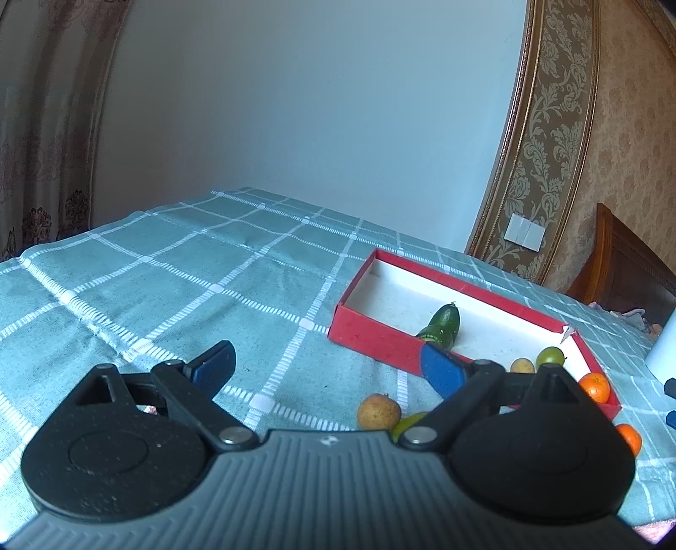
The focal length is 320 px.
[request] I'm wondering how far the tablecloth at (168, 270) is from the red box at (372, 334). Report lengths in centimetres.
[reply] 19.9 cm
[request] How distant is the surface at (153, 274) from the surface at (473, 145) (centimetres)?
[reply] 90.4 cm
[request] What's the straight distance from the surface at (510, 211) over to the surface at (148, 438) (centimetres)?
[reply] 104.1 cm
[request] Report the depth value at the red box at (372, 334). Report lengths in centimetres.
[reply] 23.4 cm
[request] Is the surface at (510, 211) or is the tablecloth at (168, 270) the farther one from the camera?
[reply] the surface at (510, 211)
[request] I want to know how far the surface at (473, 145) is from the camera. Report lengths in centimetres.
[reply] 82.6 cm
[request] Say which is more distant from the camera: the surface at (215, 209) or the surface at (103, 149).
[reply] the surface at (103, 149)
